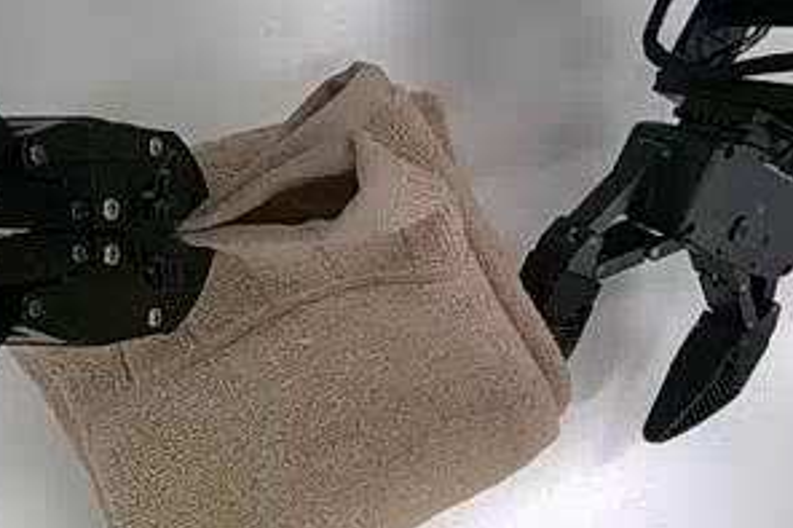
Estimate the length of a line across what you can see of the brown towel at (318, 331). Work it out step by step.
Real span ≈ 18.3 cm
Edge pixels: (82, 454), (496, 240)
Span in the image = √((496 - 82)² + (454 - 240)²) = 466 px
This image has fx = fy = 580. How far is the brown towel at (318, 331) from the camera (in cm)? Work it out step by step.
Distance from the camera = focal length × real span / span in the image = 580 × 18.3 / 466 = 22.8 cm
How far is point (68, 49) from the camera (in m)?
0.24
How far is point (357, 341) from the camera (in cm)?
24.3
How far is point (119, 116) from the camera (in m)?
0.24
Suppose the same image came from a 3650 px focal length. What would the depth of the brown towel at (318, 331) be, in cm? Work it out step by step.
Distance from the camera = focal length × real span / span in the image = 3650 × 18.3 / 466 = 143.3 cm
